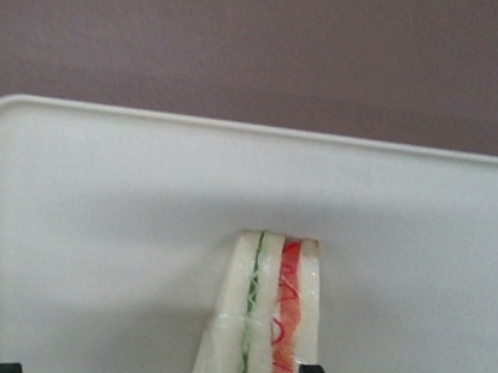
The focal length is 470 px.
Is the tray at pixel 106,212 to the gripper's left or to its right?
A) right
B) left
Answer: B
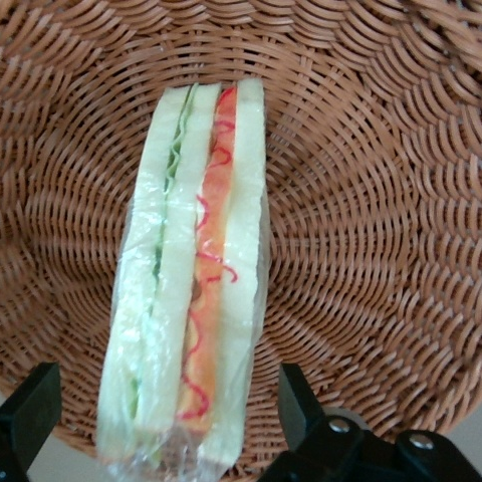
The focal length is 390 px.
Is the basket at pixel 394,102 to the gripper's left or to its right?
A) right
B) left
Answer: A
